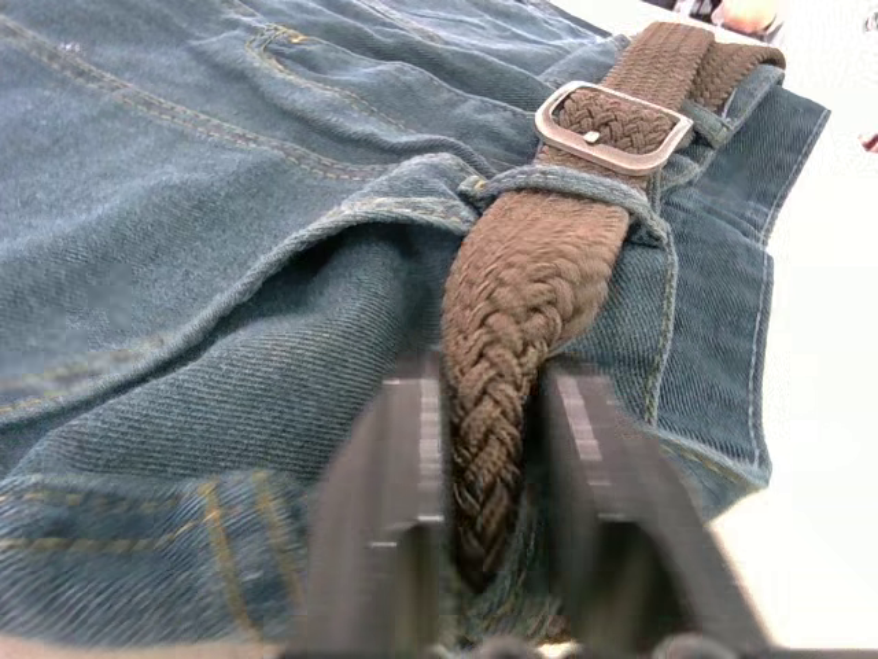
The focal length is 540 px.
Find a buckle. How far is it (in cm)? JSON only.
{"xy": [580, 144], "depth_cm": 12.3}
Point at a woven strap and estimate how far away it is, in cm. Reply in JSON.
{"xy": [526, 288], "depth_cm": 8.4}
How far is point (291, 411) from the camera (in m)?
0.087
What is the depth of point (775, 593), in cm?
10.8
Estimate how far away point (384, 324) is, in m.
0.101
